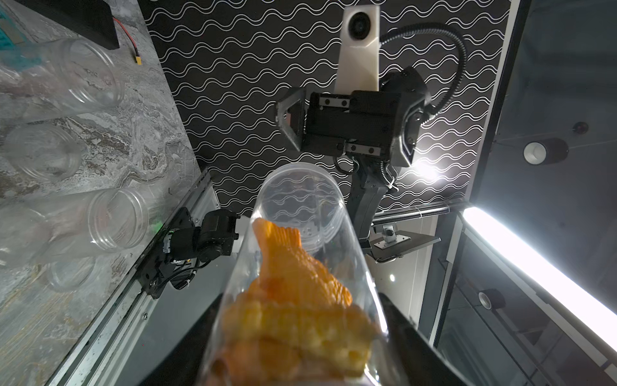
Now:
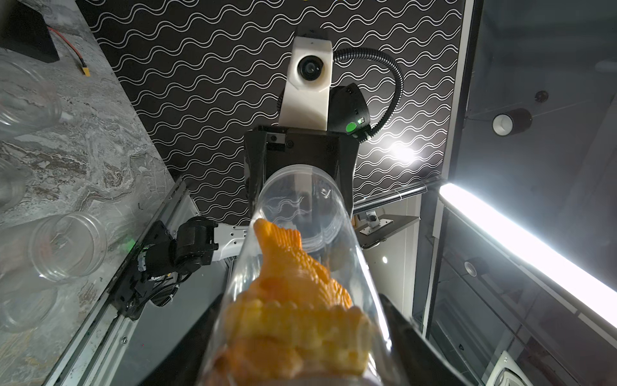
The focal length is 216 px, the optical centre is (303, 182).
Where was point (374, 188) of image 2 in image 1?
[393, 202]
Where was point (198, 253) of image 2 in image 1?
[219, 240]
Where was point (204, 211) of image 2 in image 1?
[224, 204]
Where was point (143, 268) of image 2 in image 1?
[167, 250]
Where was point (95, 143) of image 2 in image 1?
[139, 127]
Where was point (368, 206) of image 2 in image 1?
[385, 220]
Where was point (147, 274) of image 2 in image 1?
[170, 256]
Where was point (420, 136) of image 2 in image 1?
[448, 155]
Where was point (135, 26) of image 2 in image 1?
[184, 23]
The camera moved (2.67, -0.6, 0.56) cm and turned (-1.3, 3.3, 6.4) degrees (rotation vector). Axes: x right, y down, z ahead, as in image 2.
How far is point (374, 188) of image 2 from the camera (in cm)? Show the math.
Same point in image 1: (393, 202)
Lens distortion: small
Corrected for the turn = (393, 202) rotated by (1.3, -3.3, -6.4) degrees = (380, 187)
Shift in x = 380 − 374 = 6 px, too small to triangulate
Estimated depth ≈ 85.1 cm
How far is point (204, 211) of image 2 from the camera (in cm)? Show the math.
Same point in image 1: (224, 204)
Lens distortion: small
Corrected for the turn = (224, 204) rotated by (1.3, -3.3, -6.4) degrees = (213, 209)
Shift in x = 213 − 204 = 9 px, too small to triangulate
Estimated depth ≈ 77.2 cm
